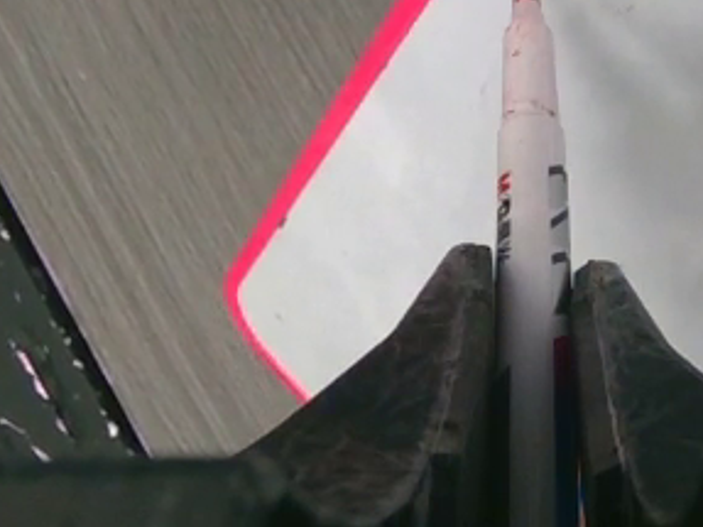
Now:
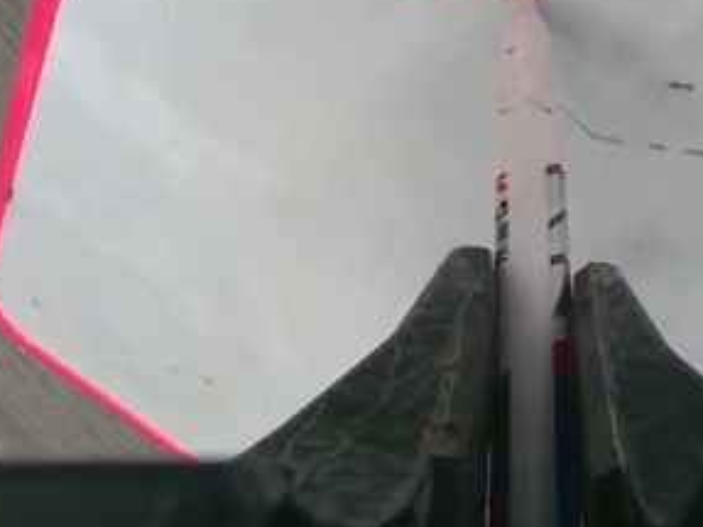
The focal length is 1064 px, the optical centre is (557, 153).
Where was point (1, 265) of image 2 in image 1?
[255, 279]
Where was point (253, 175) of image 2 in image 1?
hidden
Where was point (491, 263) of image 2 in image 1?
on the gripper
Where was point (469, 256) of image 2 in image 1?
on the gripper
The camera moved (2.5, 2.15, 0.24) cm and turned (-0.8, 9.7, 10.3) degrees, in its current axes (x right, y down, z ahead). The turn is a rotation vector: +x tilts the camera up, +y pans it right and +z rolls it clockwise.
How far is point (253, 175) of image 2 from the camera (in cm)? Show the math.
In image 1: hidden, so can't triangulate
Estimated depth ≈ 23.9 cm
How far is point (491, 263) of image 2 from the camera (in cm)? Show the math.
In image 1: it moves with the camera, so can't triangulate
Estimated depth ≈ 14.1 cm
